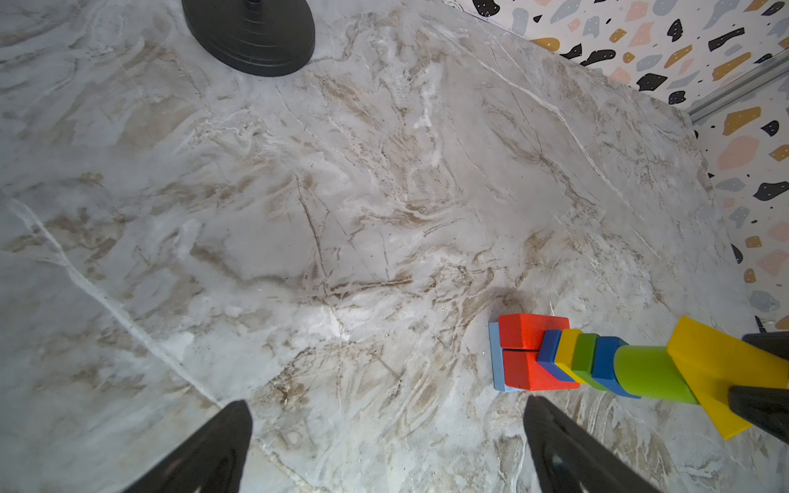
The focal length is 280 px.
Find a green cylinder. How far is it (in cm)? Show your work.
Pixel: (645, 368)
Endpoints: (653, 397), (661, 346)
Size in the image = √((661 - 653)² + (397 - 346)²) = 52 px
Actual size ≈ 3.0 cm
Depth = focal length · actual size / size in the image = 280 · 3.0 / 52 = 16.2 cm
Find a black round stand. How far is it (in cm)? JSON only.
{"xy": [259, 35], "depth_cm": 25.6}
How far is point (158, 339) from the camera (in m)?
0.19
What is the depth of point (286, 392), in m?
0.21
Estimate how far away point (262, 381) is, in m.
0.21
